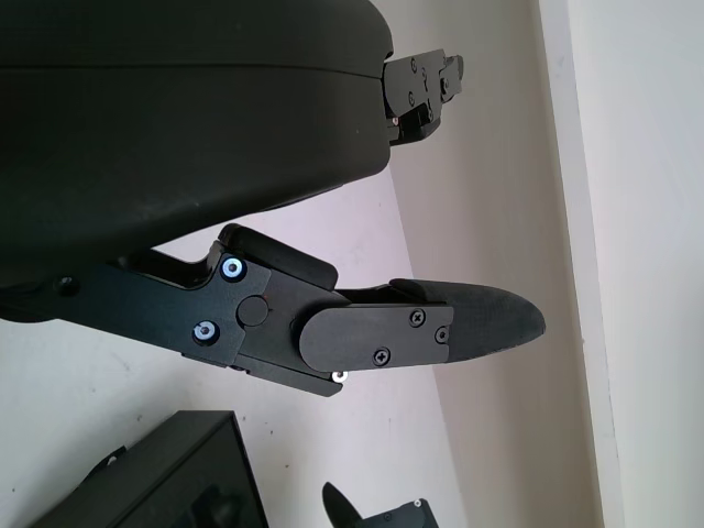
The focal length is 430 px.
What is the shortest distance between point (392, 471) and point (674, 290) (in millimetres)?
362

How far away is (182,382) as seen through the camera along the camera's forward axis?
0.206m

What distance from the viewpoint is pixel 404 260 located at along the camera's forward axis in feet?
1.650

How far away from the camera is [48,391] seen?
0.154m

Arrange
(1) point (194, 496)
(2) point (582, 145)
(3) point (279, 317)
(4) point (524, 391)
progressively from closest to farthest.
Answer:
1. (3) point (279, 317)
2. (1) point (194, 496)
3. (2) point (582, 145)
4. (4) point (524, 391)

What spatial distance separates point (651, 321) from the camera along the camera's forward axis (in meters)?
0.477

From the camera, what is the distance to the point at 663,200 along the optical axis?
44.9 centimetres

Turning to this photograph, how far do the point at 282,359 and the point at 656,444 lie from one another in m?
0.599

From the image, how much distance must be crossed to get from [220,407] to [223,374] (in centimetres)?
1.7

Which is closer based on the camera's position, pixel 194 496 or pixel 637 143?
pixel 194 496

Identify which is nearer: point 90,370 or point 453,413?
point 90,370

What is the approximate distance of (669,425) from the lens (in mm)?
500

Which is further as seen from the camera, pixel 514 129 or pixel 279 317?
pixel 514 129

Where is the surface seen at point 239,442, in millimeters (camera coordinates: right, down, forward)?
(-49, 79, 186)

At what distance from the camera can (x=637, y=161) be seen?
0.444 metres

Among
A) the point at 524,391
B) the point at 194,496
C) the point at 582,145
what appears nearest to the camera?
the point at 194,496

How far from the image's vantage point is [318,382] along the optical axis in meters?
0.090

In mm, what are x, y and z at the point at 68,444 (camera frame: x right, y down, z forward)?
(-104, 68, 157)

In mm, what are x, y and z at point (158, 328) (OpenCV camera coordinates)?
(-33, 12, 73)

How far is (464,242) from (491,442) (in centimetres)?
27.3

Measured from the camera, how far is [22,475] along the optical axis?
0.143 meters

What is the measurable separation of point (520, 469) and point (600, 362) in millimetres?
199

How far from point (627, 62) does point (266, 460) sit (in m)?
0.485
